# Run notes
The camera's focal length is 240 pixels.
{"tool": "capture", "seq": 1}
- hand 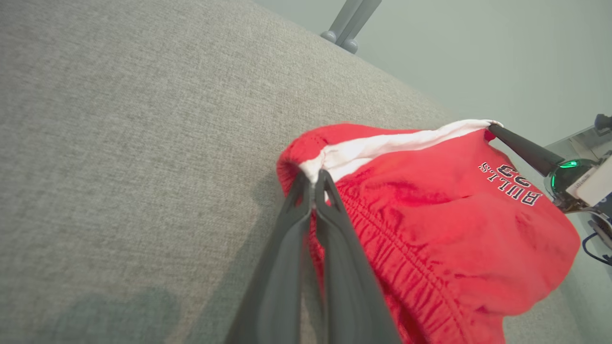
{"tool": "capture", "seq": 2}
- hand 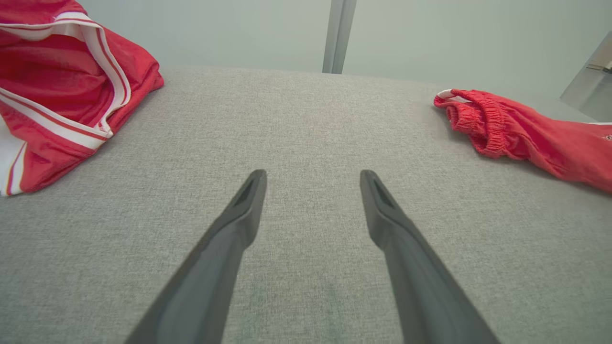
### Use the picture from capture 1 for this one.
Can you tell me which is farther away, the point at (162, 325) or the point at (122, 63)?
The point at (122, 63)

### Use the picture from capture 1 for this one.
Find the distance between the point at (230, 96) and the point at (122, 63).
5.8 cm

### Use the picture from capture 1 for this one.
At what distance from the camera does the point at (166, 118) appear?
11.8 cm

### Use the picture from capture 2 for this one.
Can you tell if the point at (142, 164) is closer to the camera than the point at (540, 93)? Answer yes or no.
Yes

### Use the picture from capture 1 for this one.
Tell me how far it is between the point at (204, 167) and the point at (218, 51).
9.0 cm

